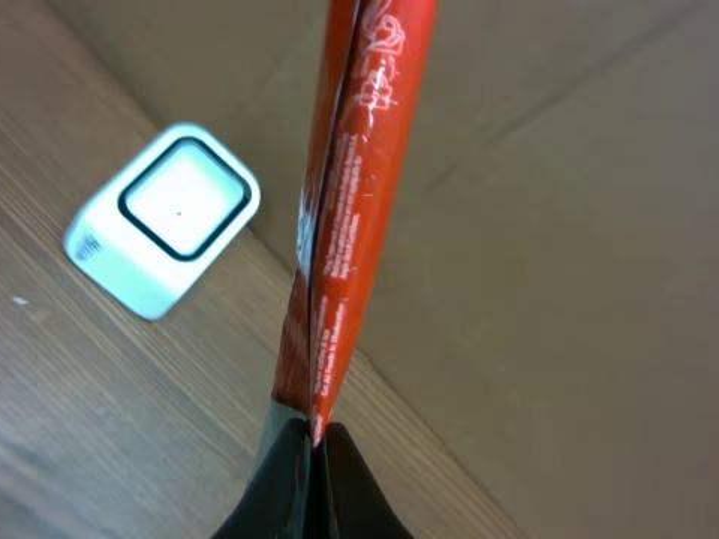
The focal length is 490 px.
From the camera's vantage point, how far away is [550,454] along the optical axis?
463 millimetres

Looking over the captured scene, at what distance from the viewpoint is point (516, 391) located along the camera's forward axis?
443 mm

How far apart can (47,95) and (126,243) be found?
0.596 feet

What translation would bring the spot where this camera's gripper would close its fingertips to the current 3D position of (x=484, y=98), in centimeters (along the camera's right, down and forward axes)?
(8.8, -14.6, 22.6)

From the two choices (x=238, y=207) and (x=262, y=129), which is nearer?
(x=238, y=207)

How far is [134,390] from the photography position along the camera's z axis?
34.9cm

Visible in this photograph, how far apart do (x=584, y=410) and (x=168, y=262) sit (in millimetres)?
356

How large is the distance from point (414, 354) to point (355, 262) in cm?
40.6

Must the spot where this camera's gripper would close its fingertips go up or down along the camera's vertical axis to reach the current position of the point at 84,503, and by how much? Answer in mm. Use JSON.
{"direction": "down", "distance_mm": 119}

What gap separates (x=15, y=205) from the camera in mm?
349

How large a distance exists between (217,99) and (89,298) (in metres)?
0.206

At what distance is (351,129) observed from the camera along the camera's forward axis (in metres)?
0.083

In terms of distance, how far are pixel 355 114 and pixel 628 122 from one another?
0.869 ft

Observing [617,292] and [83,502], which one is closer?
[83,502]

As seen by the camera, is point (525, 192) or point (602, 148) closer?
point (602, 148)

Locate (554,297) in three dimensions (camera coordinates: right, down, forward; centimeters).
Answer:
(14.5, 2.1, 37.5)

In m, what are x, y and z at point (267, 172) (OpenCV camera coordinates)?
(-0.086, -0.089, 0.444)

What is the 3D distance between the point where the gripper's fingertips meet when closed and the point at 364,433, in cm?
38.1

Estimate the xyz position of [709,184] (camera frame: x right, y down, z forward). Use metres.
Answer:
(0.197, -0.048, 0.289)

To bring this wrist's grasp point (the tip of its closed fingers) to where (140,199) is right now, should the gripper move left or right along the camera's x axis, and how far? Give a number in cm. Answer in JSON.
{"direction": "left", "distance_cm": 15.2}

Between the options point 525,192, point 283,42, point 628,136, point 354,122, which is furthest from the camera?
point 283,42

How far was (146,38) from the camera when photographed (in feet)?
1.417

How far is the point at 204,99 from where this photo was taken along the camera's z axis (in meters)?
0.437

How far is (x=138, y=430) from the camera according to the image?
0.340m

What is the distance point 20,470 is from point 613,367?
420 mm

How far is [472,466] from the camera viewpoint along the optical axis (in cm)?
51.9

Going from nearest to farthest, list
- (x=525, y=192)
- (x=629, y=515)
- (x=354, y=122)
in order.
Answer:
(x=354, y=122)
(x=525, y=192)
(x=629, y=515)
